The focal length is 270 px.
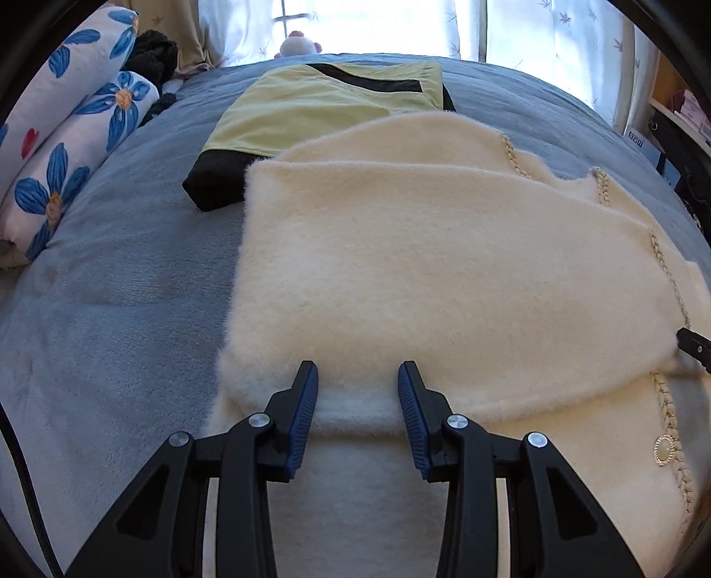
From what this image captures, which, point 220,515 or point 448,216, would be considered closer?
point 220,515

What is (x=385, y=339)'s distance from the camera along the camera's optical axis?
0.12 meters

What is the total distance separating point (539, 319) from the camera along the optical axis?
0.12m

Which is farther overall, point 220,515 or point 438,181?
point 438,181

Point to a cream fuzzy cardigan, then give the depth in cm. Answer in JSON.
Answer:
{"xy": [422, 276], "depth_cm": 13.5}

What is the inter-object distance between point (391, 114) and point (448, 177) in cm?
11.4

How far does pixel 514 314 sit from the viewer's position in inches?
4.70

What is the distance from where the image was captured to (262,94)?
249mm

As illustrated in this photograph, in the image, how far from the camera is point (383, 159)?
0.18 m

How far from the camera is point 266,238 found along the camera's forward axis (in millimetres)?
149

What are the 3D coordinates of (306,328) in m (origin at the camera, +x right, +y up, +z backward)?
(-0.021, -0.012, -0.121)

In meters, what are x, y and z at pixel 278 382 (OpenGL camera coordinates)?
(-0.032, -0.034, -0.109)

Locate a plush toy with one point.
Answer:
[298,45]

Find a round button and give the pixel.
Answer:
[663, 450]

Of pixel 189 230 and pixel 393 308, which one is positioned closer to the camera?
pixel 393 308

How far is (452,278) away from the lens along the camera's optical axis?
0.13 m

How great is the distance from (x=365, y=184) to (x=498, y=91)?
0.50 m

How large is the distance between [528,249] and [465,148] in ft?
0.35

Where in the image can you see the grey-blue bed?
[116,285]

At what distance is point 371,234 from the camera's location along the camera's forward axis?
15.0 centimetres
